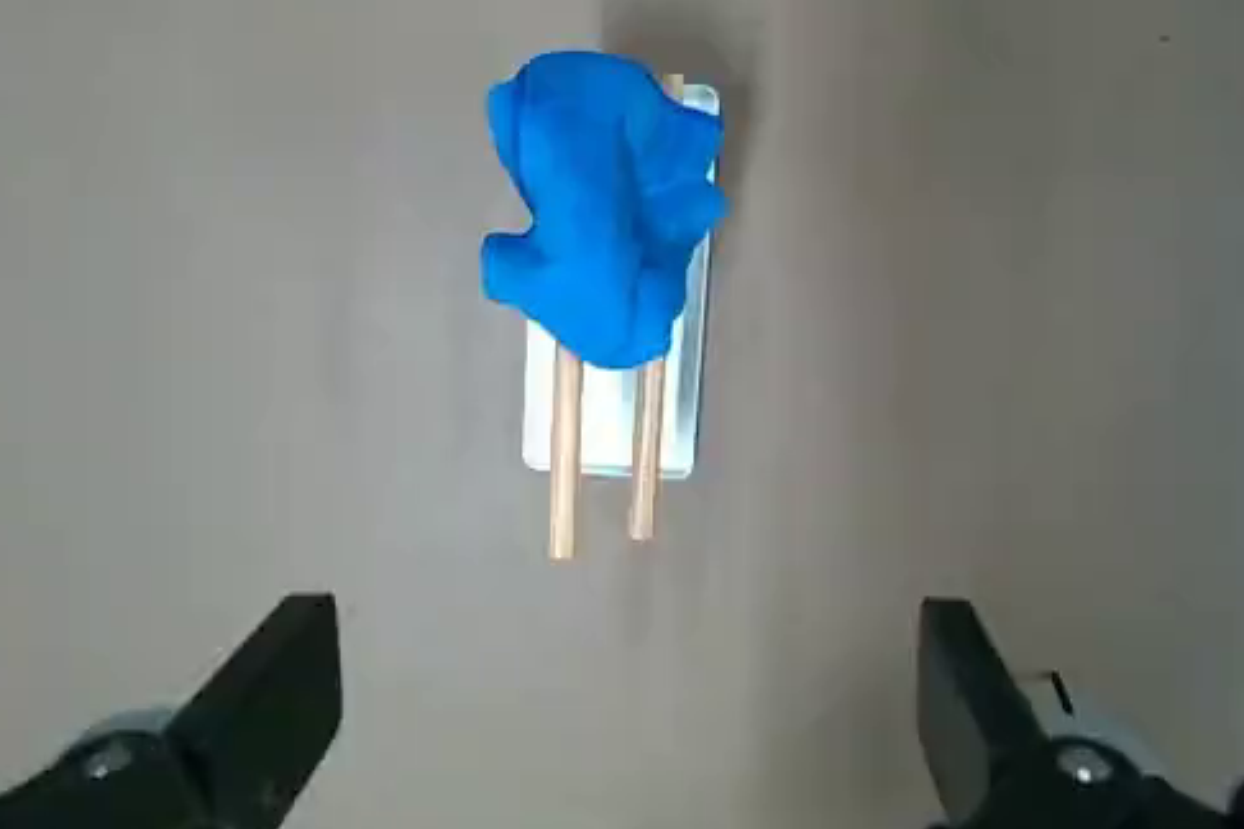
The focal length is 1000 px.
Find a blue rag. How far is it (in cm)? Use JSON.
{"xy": [607, 162], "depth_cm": 42.6}
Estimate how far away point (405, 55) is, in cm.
58.8
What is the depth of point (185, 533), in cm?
63.1
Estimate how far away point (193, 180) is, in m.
0.599
